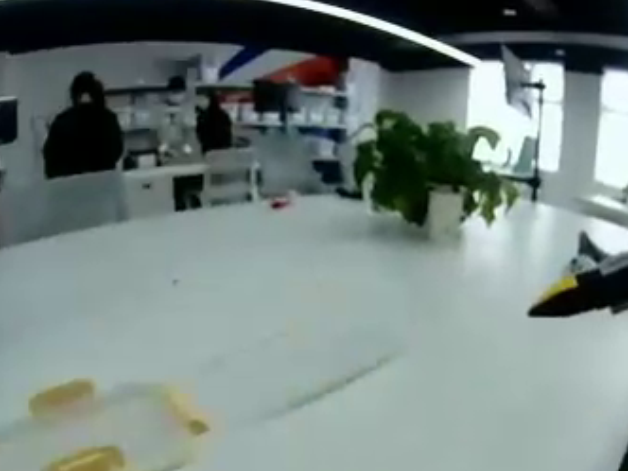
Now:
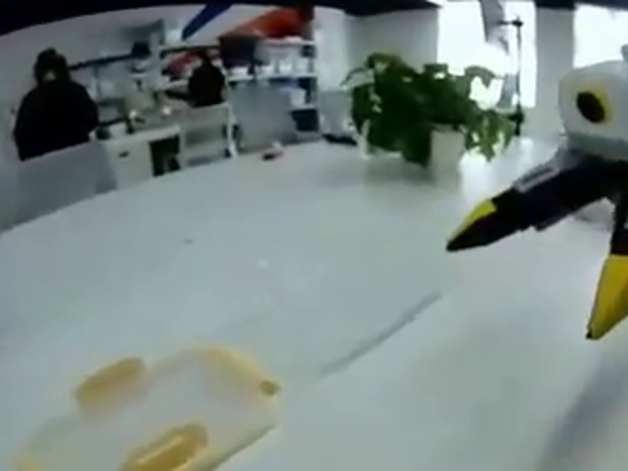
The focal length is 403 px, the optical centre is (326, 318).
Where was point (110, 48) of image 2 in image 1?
[148, 78]
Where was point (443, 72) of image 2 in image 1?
[449, 132]
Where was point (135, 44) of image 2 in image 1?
[172, 77]
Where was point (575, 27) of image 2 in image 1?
[603, 92]
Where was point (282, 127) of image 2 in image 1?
[304, 176]
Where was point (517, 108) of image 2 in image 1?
[535, 172]
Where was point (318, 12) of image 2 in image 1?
[353, 63]
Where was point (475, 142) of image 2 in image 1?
[476, 205]
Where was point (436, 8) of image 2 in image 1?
[467, 67]
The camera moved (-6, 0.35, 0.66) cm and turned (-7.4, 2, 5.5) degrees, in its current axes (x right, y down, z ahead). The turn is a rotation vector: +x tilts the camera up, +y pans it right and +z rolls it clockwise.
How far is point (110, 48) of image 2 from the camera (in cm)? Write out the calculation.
In image 1: (148, 78)
Lens distortion: too large to triangulate
Depth by eye ~ 340.8 cm
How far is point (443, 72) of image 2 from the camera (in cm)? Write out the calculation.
In image 1: (449, 132)
Lens distortion: too large to triangulate
Depth by eye ~ 73.9 cm
